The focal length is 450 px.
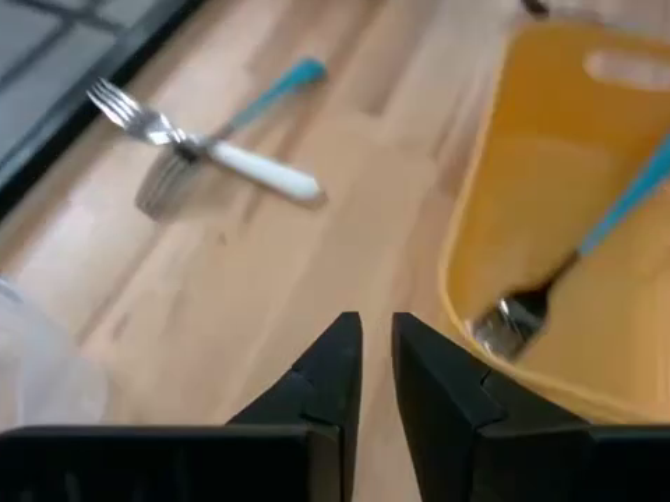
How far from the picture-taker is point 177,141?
308mm

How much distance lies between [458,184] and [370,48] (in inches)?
5.62

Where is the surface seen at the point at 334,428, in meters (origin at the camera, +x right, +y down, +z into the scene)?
(0.000, 0.022, 0.056)

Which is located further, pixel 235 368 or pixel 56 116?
pixel 56 116

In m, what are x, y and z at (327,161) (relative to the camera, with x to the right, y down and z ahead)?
(-0.005, -0.059, 0.299)

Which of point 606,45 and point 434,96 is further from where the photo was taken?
point 434,96

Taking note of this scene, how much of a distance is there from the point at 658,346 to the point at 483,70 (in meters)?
0.223

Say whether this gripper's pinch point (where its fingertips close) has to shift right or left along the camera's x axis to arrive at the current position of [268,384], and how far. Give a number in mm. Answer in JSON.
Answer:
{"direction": "left", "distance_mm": 45}

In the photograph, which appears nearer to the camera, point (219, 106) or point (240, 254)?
point (240, 254)

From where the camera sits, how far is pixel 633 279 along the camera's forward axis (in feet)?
0.822

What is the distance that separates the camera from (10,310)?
247mm

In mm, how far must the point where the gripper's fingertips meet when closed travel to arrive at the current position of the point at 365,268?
151

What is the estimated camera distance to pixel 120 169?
0.296 metres

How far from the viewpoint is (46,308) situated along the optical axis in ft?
0.814

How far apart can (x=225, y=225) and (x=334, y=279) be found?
0.248ft

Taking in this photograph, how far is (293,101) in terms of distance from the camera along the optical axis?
326 millimetres

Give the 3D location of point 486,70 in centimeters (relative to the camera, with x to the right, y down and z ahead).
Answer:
(11.5, -13.7, 34.1)

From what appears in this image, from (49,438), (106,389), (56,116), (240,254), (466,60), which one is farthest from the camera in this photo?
(466,60)

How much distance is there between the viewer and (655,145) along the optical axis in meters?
0.273

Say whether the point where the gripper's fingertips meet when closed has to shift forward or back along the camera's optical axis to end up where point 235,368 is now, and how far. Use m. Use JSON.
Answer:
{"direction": "forward", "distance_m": 0.122}

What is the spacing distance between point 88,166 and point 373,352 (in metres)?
0.220

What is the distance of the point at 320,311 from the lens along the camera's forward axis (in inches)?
9.70

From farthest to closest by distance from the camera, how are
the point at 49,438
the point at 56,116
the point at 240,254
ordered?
the point at 56,116
the point at 240,254
the point at 49,438

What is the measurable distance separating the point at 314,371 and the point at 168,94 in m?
0.314

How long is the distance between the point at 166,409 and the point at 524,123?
0.270 metres

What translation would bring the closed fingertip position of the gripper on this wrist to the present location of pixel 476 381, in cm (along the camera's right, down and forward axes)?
(1.1, 0.0, -4.0)

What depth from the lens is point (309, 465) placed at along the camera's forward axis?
1.38 inches
